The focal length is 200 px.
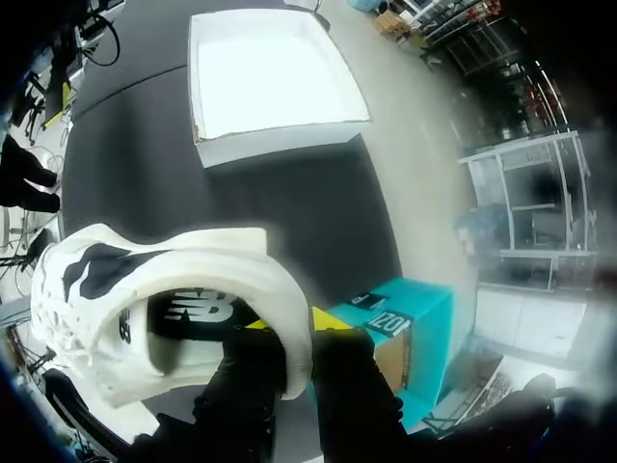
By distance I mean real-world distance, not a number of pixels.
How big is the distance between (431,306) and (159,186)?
19.54 inches

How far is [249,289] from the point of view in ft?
0.283

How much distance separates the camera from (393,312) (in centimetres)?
29.1

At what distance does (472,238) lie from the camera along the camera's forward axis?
4.922ft

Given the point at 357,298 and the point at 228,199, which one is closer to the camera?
the point at 228,199

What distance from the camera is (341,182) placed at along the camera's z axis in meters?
0.393

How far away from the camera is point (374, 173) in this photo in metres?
0.420

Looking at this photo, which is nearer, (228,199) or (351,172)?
(228,199)

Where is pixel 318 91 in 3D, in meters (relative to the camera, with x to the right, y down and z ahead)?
(0.027, -0.232, 0.275)

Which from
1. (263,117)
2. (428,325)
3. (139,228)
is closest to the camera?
(263,117)

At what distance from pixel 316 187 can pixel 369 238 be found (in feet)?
0.506

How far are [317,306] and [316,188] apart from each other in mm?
222

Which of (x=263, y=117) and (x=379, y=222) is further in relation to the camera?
(x=379, y=222)

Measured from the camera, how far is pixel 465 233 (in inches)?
61.09

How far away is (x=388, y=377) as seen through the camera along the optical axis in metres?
0.422

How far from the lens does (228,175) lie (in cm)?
32.4

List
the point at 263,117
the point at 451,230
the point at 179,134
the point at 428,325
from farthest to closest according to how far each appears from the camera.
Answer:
the point at 451,230 > the point at 428,325 > the point at 179,134 > the point at 263,117

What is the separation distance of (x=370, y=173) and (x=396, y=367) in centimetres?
51.7

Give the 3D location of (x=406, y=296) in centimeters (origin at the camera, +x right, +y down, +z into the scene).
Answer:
(19.2, 11.8, 32.7)

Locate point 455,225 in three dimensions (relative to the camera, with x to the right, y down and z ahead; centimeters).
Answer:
(149.1, -7.3, 157.2)

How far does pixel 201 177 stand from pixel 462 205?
7.543ft

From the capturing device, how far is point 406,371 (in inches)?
16.95

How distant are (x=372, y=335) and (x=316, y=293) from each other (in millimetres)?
144
